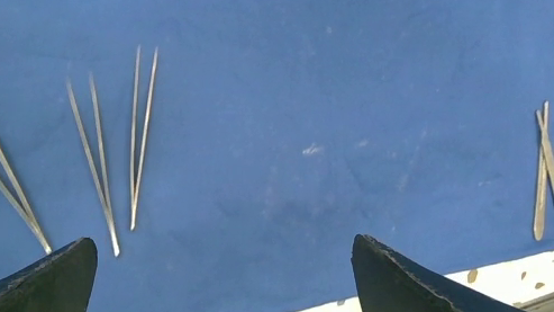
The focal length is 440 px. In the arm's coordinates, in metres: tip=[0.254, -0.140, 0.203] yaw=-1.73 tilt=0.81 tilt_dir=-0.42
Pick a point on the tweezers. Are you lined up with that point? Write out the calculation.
Tweezers: at (547, 162)
Where the gripper would land if lowered straight down: (171, 185)
Error right in the picture ≈ 0.365 m
Error up in the picture ≈ 0.013 m
Picture right, in the arm's axes = (cos(yaw), sin(yaw)) = (cos(-1.73), sin(-1.73)) = (-0.159, -0.987)
Picture up, in the arm's axes = (-sin(yaw), cos(yaw)) = (0.987, -0.159)
Move = error right × picture right + error up × picture up = 0.365 × (-0.159, -0.987) + 0.013 × (0.987, -0.159) = (-0.045, -0.362) m
New position = tip + move = (0.254, -0.140) + (-0.045, -0.362) = (0.209, -0.502) m
Distance to move = √((-0.045)² + (-0.362)²) = 0.365 m
Lined up (within 0.02 m)? 0.365 ≥ 0.02, so no
